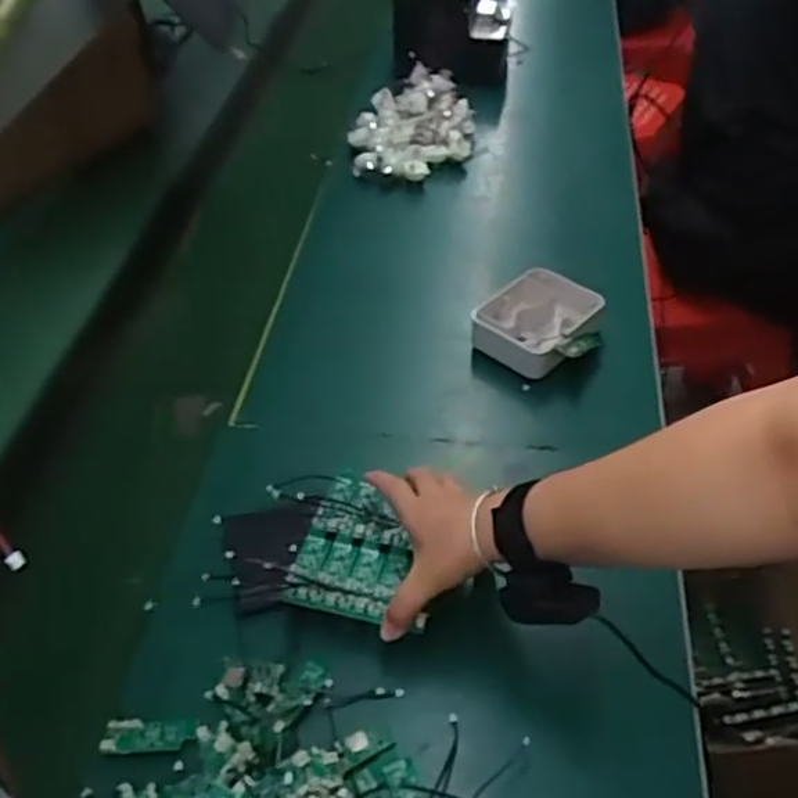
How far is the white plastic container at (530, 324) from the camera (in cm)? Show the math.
Endpoints: (483, 303), (576, 356)
Real span ≈ 11.8 cm
Apparent span = sqrt((576 - 483)^2 + (356 - 303)^2) = 107 px
Focal length ≈ 810 px
Depth = focal length * real span / apparent span = 810 * 11.8 / 107 = 89.3 cm
